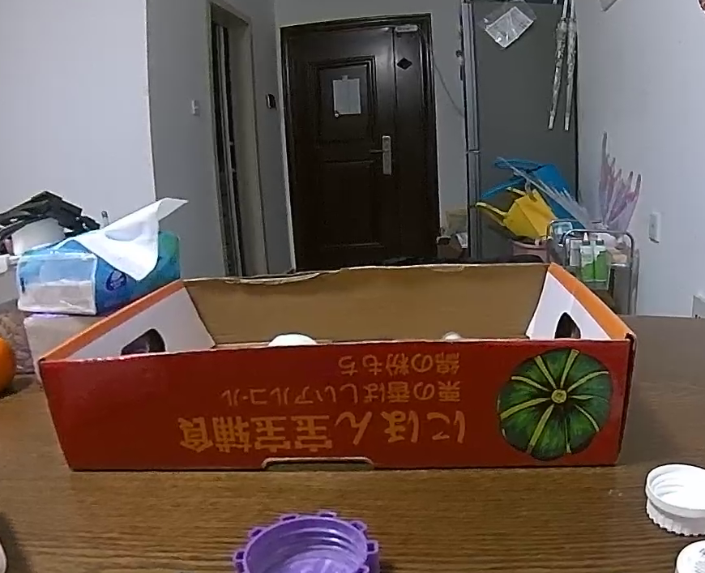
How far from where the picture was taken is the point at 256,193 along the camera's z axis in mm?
4123

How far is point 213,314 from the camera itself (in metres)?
0.54

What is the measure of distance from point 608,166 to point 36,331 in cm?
227.0

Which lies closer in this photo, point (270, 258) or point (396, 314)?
point (396, 314)

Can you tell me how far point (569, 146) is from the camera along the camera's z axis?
2879mm

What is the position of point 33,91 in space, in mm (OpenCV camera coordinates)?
(-1617, -1091, 2695)

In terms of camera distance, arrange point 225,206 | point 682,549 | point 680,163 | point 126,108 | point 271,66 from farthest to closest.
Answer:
point 271,66 → point 225,206 → point 126,108 → point 680,163 → point 682,549

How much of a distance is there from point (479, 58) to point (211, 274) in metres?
1.86

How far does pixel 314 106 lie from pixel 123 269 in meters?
4.48

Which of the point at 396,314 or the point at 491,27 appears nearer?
the point at 396,314

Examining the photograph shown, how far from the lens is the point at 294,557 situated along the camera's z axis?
219 millimetres

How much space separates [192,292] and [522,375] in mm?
341

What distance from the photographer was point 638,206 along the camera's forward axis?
1.88 m

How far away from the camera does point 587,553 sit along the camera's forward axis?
219mm

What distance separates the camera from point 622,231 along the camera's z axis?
2.07 m

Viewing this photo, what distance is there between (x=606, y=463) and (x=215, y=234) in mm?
3397

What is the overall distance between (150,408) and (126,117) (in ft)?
8.91

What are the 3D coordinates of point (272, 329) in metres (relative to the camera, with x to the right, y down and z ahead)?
(-0.070, 0.037, 0.533)

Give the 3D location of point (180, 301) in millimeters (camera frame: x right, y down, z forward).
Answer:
(-150, 9, 515)

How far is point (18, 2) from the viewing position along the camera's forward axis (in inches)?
102.94

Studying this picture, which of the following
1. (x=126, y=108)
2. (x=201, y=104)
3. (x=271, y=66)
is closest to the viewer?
(x=126, y=108)

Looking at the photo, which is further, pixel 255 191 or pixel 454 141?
pixel 454 141

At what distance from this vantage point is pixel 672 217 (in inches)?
61.73
